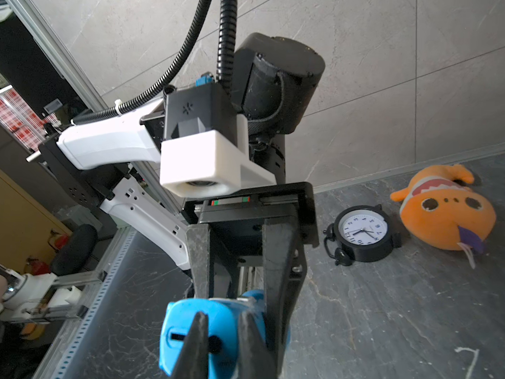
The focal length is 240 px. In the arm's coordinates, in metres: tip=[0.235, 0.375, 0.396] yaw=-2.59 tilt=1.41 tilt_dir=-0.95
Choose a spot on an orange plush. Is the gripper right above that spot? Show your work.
Orange plush: pixel (447, 215)
Where the gripper would land: (231, 326)
Gap right in the picture ≈ 0.252 m
Gap up in the picture ≈ 0.234 m
Picture right, in the arm's axes = (cos(yaw), sin(yaw)) = (cos(-2.59), sin(-2.59)) = (-0.852, -0.524)
Picture up, in the arm's axes = (-sin(yaw), cos(yaw)) = (0.524, -0.852)
Move = gap right × picture right + gap up × picture up = 0.252 × (-0.852, -0.524) + 0.234 × (0.524, -0.852) = (-0.092, -0.331) m
Target = tip + move = (0.235, 0.375) + (-0.092, -0.331) = (0.143, 0.044) m
Length of the move = √((-0.092)² + (-0.331)²) = 0.344 m
Lined up (within 0.02 m)? 0.344 ≥ 0.02, so no
